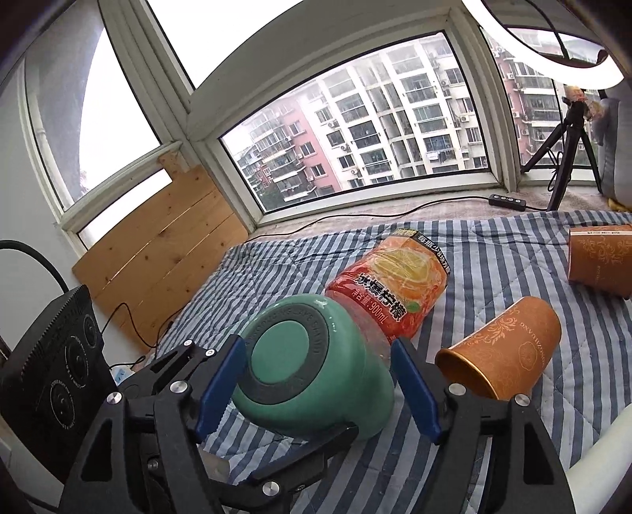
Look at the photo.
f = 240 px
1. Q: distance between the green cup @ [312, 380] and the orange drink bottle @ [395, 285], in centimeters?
10.6
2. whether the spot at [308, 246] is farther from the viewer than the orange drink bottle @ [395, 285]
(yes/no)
Yes
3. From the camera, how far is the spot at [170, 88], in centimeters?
43.9
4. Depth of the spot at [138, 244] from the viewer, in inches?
17.9
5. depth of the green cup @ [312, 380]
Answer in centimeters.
9.5
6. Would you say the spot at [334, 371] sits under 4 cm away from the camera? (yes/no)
No
